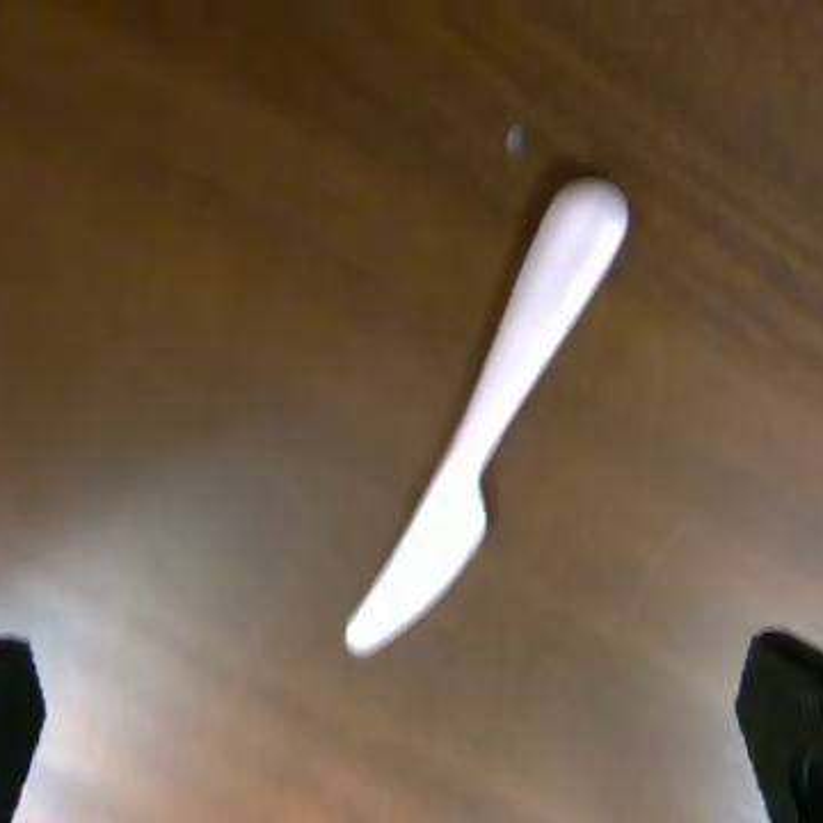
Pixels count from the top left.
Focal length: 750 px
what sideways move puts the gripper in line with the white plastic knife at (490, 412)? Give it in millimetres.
30 to the right

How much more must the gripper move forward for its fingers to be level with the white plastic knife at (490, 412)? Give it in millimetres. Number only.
136

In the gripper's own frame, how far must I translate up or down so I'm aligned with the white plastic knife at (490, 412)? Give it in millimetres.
29 down

